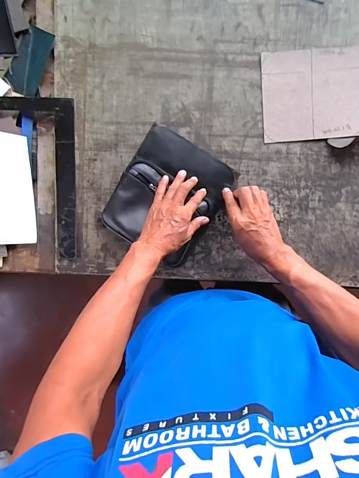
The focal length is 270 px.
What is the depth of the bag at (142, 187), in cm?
51.5
